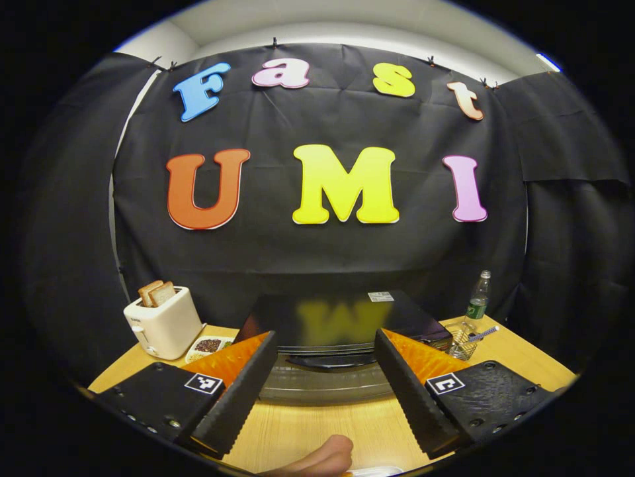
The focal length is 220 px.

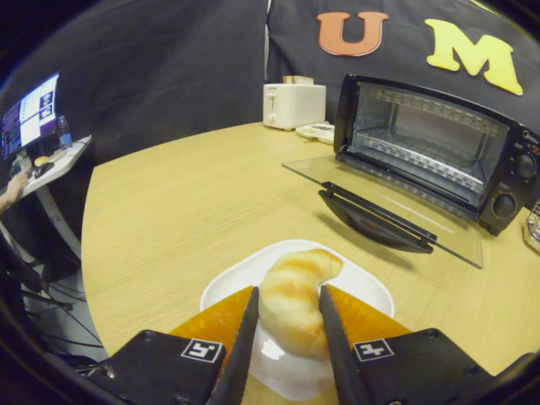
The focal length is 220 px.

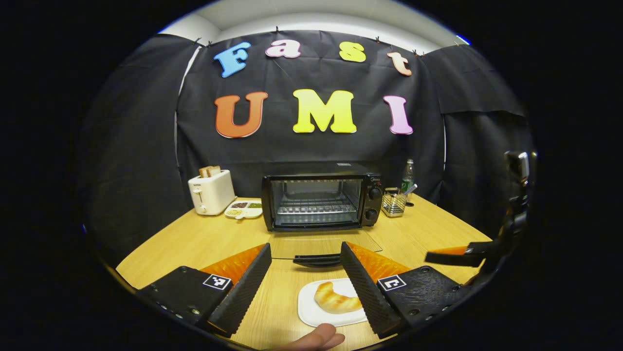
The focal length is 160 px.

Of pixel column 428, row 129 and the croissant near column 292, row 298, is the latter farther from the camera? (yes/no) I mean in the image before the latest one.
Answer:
no
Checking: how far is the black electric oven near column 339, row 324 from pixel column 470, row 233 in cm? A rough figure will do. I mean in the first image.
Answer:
roughly 63 cm
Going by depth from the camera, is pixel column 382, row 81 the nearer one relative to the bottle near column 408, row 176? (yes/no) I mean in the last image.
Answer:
no
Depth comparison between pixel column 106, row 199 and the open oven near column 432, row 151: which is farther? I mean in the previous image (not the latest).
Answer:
The open oven near column 432, row 151, it's more distant.
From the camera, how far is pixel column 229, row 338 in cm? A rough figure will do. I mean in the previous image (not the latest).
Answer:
Somewhere near 8 cm.
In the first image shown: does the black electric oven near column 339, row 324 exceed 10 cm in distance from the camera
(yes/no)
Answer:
yes
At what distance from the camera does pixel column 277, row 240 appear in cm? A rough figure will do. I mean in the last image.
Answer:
Around 38 cm.
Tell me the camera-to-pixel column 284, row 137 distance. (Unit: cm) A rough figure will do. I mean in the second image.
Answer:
I'd estimate 55 cm.
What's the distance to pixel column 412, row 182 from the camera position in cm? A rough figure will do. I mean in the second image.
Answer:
I'd estimate 30 cm.
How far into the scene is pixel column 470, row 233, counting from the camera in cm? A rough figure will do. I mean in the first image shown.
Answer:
Estimated at 62 cm.
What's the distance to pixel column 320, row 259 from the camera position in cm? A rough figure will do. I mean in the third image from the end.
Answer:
That's 62 cm.
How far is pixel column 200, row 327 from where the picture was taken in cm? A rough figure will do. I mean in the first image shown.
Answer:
That's 50 cm.
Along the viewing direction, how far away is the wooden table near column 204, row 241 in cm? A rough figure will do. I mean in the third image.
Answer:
34 cm, roughly.
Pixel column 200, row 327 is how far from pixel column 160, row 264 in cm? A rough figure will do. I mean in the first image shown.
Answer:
30 cm
